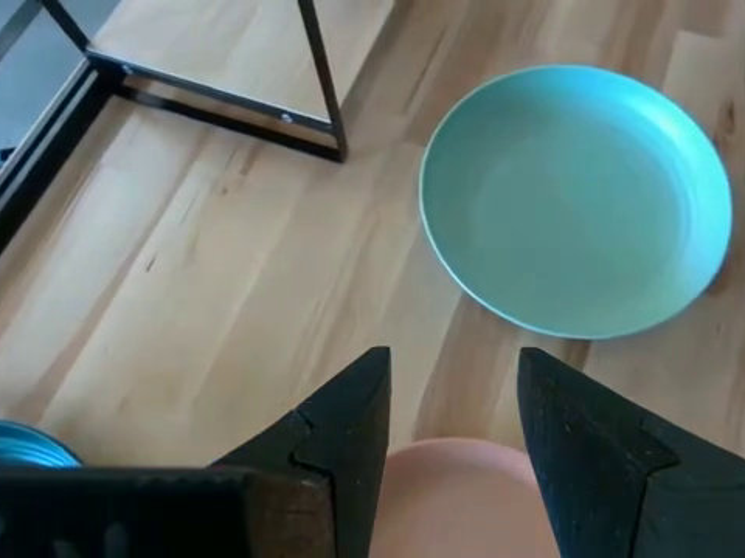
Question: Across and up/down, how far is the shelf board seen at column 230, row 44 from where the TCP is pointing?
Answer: left 5.6 inches and up 3.7 inches

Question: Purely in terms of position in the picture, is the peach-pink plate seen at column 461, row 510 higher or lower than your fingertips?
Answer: lower

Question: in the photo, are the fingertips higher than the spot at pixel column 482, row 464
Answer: yes

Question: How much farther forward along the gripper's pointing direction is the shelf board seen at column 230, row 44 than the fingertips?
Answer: 11.7 inches

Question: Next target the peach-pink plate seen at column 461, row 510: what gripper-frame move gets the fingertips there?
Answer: right 0.7 inches, down 6.7 inches and forward 5.3 inches

